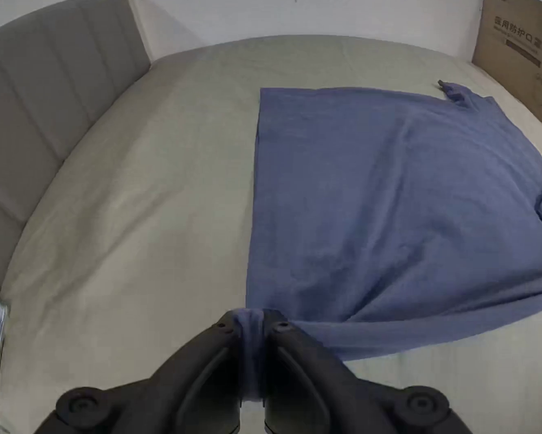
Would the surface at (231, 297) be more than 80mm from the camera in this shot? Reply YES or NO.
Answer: YES.
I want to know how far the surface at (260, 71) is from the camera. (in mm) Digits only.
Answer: 465
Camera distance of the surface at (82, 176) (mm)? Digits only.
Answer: 306
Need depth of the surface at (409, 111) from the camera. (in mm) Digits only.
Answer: 317
